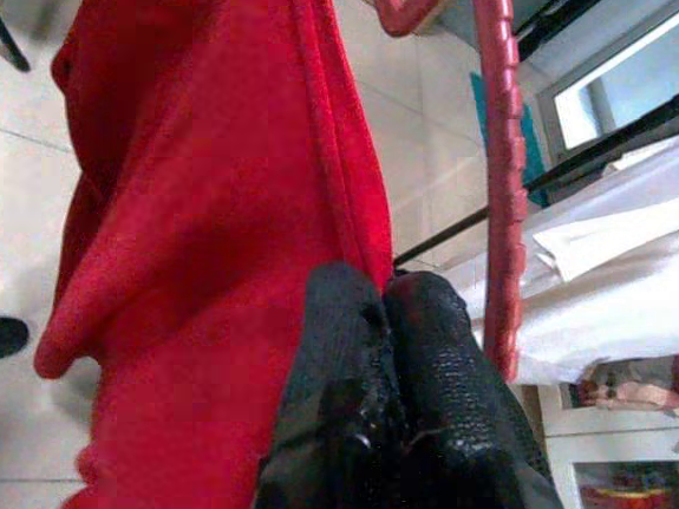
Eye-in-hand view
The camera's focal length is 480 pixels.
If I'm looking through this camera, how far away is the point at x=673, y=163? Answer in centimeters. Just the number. 68.2
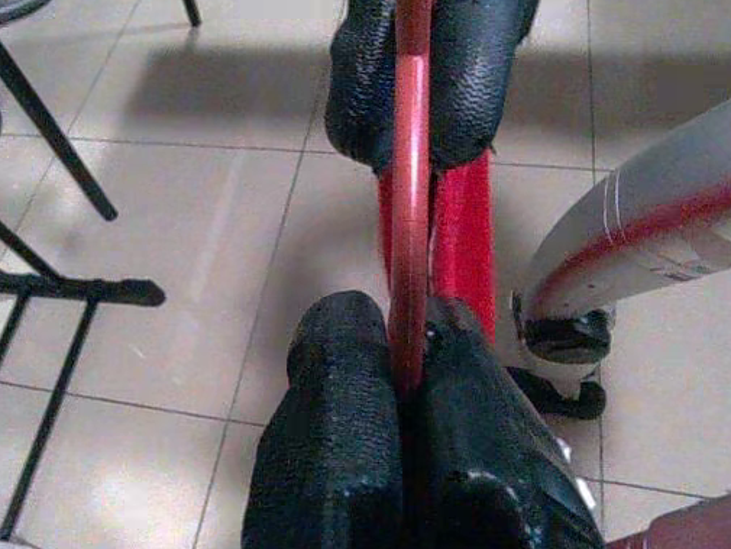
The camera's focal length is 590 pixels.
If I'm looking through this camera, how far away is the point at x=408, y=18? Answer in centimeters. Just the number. 6.4
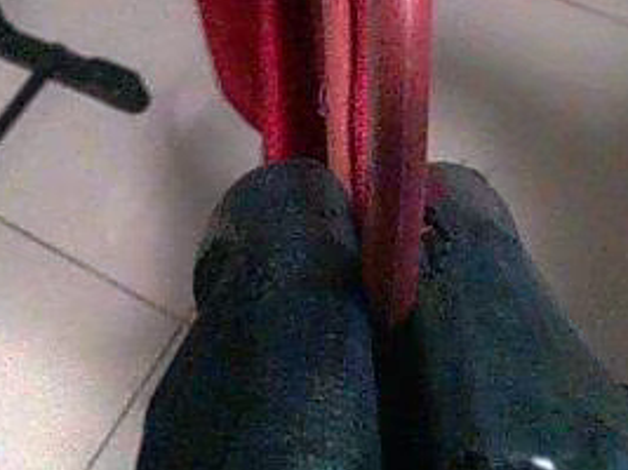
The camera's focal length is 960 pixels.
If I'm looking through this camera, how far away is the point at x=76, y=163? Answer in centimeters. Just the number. 101.0
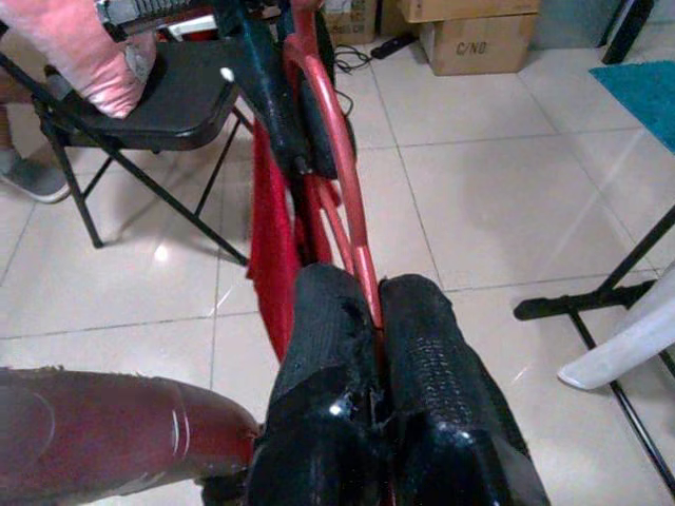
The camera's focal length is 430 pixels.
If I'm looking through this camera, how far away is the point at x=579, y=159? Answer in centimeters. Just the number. 120.3
